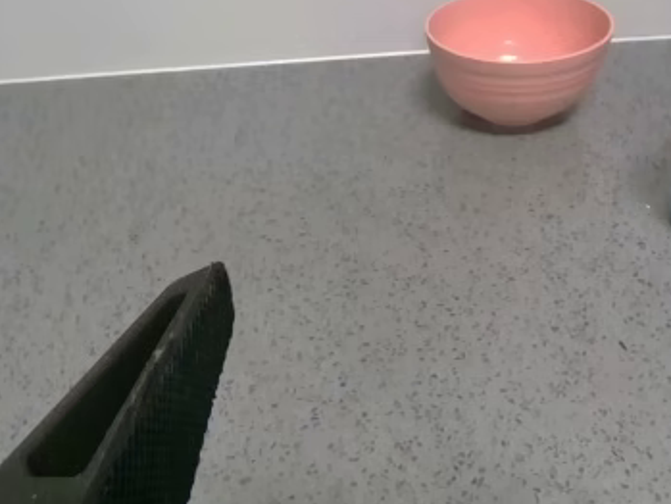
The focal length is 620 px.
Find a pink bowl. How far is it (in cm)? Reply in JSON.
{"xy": [520, 39], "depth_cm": 54.7}
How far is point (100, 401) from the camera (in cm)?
8.6
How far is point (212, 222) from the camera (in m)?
0.452
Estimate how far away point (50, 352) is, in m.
0.370
